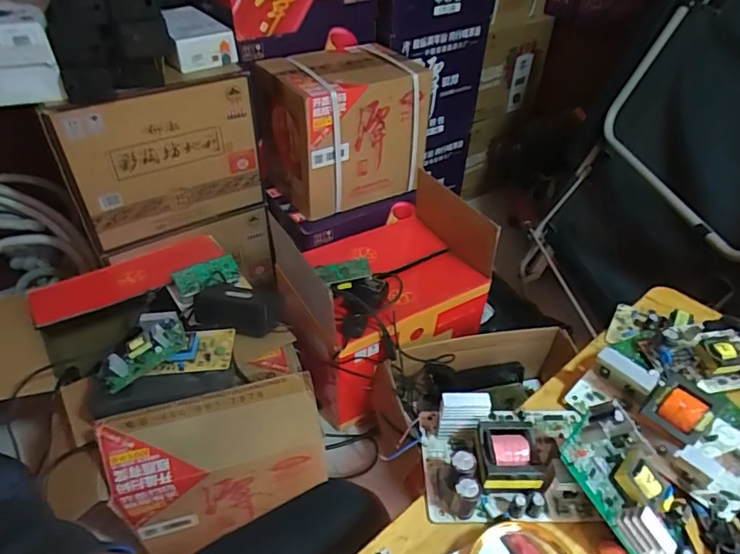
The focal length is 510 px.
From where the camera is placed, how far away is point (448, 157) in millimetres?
1543

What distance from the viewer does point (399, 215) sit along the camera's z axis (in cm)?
123.6

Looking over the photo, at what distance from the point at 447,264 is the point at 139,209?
662mm

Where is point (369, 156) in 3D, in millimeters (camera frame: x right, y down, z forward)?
(-1, -267, 1124)

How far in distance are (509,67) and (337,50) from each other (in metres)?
0.66

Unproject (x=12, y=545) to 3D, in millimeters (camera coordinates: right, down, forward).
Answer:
(-188, 142, 268)

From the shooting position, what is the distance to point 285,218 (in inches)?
45.49

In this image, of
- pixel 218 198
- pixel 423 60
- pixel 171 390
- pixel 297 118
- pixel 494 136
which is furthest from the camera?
pixel 494 136

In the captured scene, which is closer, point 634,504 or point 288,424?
point 634,504

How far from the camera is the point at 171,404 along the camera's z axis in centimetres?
72.4

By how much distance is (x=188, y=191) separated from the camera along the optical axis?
1.07 meters

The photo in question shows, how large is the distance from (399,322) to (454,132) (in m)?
0.75

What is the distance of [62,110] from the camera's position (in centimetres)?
84.0

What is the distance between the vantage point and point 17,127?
1.16 m

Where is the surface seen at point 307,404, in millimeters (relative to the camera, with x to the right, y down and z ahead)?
(-95, 194, 773)

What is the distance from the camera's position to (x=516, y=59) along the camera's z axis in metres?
1.52

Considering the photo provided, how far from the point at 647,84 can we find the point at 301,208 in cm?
79.6

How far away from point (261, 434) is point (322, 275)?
33.3 centimetres

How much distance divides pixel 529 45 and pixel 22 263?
1539mm

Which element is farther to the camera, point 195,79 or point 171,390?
point 195,79

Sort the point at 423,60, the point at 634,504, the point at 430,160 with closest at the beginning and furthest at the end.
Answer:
the point at 634,504, the point at 423,60, the point at 430,160

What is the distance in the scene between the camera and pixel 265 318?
895 mm

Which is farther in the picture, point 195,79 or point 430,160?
point 430,160
